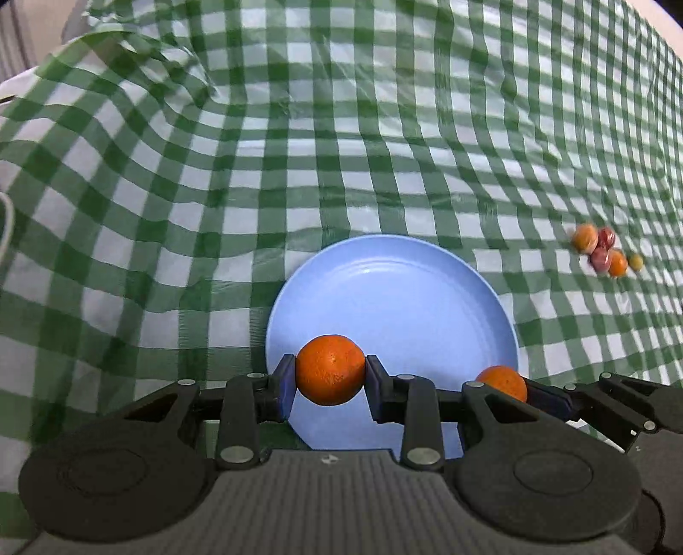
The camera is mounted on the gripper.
<question>distance camera pixel (507, 238)
Answer in cm.</question>
<answer>~32.4cm</answer>
<question>distance camera pixel (425, 307)
Answer in cm.</question>
<answer>~26.2cm</answer>
<question>distance camera pixel (411, 179)
Answer in cm.</question>
<answer>~35.3cm</answer>
